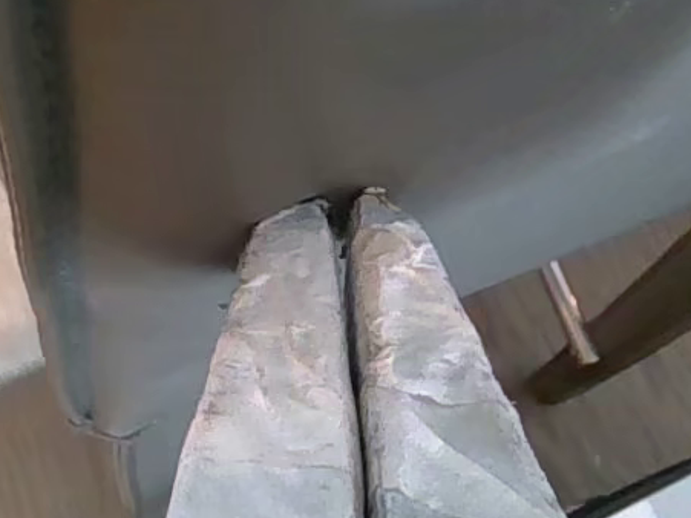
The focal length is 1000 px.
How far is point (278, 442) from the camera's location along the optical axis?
8.9 cm

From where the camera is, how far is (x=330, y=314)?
10.8cm

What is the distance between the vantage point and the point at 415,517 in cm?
8.2

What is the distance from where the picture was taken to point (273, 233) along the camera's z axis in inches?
4.88

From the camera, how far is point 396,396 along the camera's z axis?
94 millimetres
